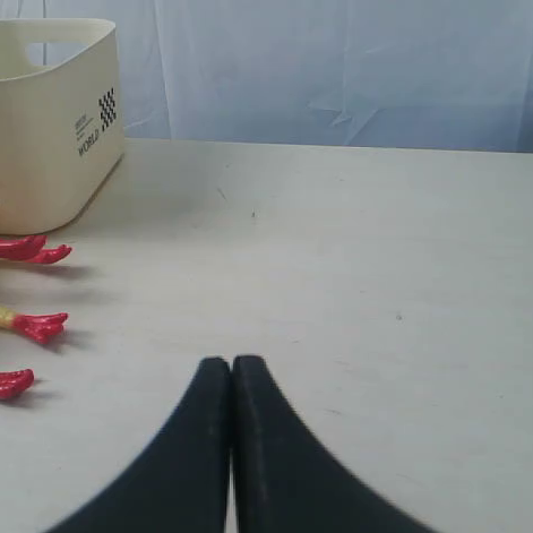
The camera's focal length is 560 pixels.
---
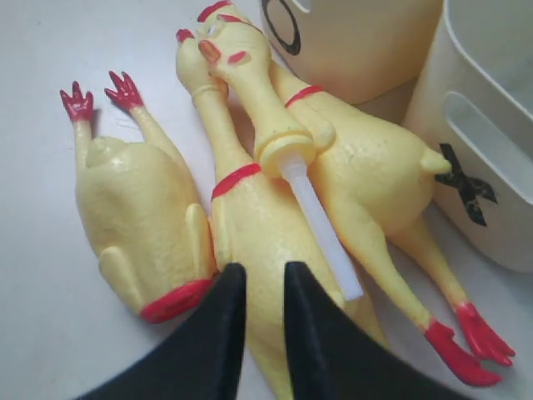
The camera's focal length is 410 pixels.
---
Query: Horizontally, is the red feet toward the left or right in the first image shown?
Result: Left
